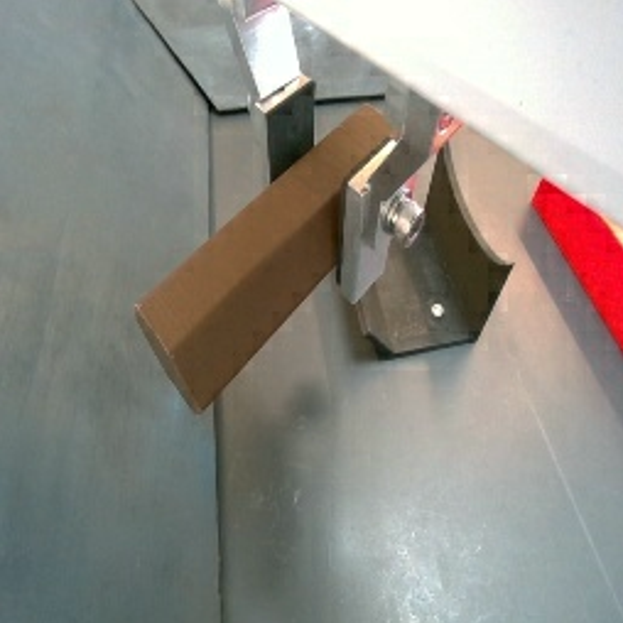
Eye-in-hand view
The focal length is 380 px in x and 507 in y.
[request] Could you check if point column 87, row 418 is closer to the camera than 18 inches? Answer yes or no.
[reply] yes
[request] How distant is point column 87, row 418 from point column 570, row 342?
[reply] 14.7 inches
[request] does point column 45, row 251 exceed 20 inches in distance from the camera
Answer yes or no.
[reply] no
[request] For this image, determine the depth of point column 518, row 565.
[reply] 10.0 inches
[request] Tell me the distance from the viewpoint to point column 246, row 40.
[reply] 4.5 inches
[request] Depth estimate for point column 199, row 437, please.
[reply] 10.6 inches
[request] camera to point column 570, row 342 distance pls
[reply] 13.1 inches
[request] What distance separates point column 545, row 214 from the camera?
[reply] 15.5 inches
